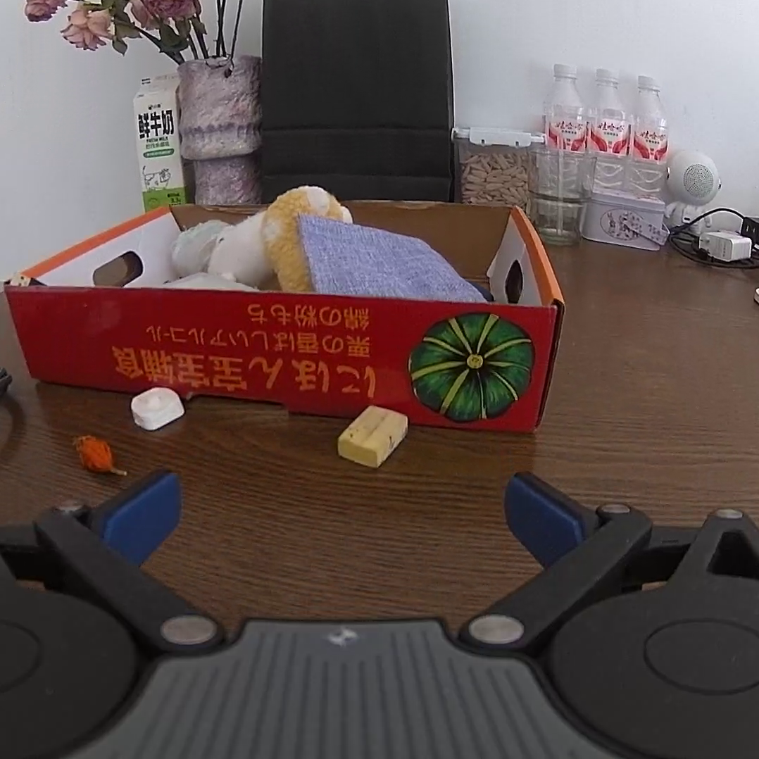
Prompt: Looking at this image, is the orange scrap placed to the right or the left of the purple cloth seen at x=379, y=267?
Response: Left

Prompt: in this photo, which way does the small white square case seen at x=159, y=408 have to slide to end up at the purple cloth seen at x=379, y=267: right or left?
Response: Right

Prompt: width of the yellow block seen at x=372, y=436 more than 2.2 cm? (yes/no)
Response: Yes

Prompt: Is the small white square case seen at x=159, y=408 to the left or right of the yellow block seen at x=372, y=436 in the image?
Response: Left

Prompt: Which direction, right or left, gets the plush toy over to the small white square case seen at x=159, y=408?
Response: Left

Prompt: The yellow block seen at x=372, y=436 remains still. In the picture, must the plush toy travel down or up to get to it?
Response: Down

